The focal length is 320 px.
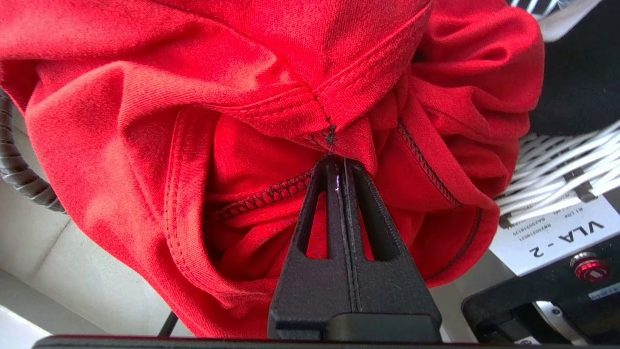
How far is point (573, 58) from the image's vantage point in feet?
0.58

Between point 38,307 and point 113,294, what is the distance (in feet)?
0.91

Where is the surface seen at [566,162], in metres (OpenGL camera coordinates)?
(0.161, 0.009, -0.199)

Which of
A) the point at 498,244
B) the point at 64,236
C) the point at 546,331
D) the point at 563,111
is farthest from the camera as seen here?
the point at 64,236

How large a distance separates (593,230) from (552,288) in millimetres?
87

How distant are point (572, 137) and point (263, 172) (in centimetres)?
20.1

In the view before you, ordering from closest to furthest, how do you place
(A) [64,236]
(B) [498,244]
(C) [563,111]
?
1. (C) [563,111]
2. (B) [498,244]
3. (A) [64,236]

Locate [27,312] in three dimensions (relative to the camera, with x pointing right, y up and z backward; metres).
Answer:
(-0.856, -0.414, -0.960)

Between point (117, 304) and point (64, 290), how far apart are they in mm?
151

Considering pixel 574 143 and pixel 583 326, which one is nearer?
pixel 574 143

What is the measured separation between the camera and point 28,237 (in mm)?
787

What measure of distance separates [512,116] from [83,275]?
3.393 feet

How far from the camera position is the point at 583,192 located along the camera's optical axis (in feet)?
0.61

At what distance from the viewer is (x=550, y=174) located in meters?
0.20

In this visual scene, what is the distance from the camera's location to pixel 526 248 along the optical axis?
12.31 inches

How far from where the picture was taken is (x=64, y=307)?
0.93 m

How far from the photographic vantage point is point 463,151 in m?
0.14

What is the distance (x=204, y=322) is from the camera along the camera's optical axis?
0.14 metres

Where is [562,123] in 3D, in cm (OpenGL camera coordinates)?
(15.4, 3.2, -19.3)

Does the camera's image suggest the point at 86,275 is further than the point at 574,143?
Yes

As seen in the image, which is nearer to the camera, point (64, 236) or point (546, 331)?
point (546, 331)

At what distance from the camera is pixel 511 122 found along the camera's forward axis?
146 millimetres

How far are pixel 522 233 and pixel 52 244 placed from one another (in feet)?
3.24
